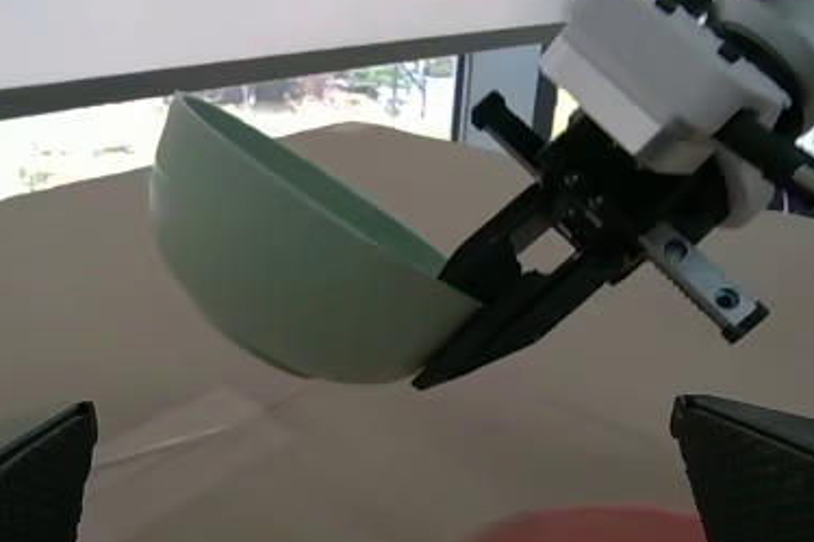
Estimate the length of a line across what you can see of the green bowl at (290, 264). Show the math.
Physical size ≈ 10.7 cm
Opposite edges: (153, 173), (429, 357)
Size in pixels = √((429 - 153)² + (357 - 173)²) = 332 px
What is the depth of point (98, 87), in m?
0.969
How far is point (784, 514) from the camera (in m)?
0.080
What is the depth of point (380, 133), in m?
0.954
